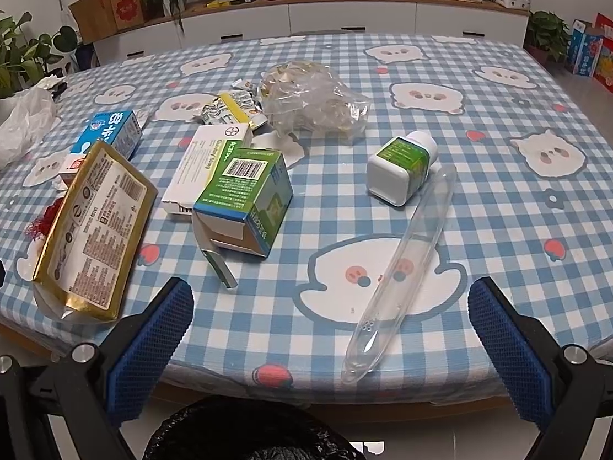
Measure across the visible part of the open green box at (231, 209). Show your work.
Real span ≈ 7.1 cm
Edges: (199, 195), (279, 230)
Span in pixels = √((279 - 199)² + (230 - 195)²) = 87 px
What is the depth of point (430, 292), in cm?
23.5
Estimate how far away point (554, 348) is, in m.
0.066
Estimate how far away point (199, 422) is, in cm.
33.6
